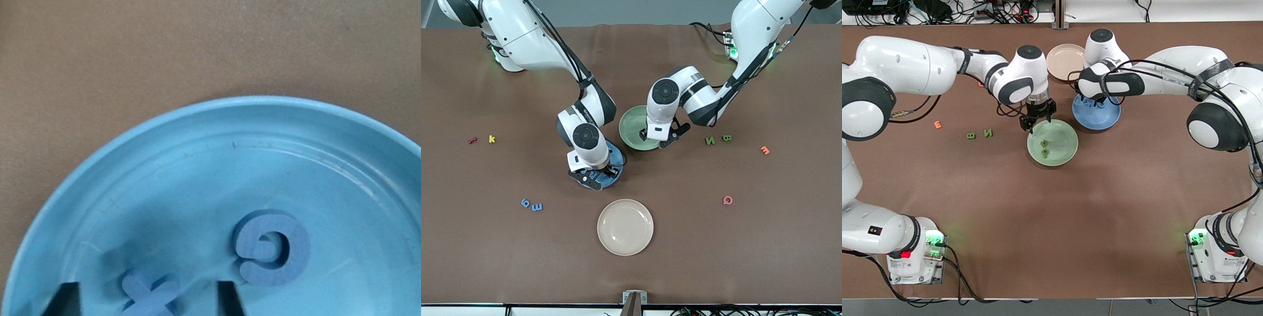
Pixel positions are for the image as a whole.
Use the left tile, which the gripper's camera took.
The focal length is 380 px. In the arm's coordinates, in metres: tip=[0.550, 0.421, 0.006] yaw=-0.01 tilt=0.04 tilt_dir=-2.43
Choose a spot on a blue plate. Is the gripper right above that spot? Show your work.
Blue plate: at (387, 168)
Going straight down, the gripper lands at: (147, 298)
Gap right in the picture: about 0.096 m
Gap up in the picture: about 0.057 m
Picture right, in the arm's axes = (cos(yaw), sin(yaw)) = (cos(-0.01), sin(-0.01)) = (1.000, -0.010)
Picture up, in the arm's axes = (-sin(yaw), cos(yaw)) = (0.010, 1.000)
Move = gap right * picture right + gap up * picture up = 0.096 * (1.000, -0.010) + 0.057 * (0.010, 1.000) = (0.097, 0.056) m
Target = tip + move = (0.550, 0.421) + (0.097, 0.056) = (0.647, 0.477) m
Length of the move = sqrt(0.097^2 + 0.056^2) = 0.112 m
Lined up (within 0.02 m)? 0.112 >= 0.02, so no
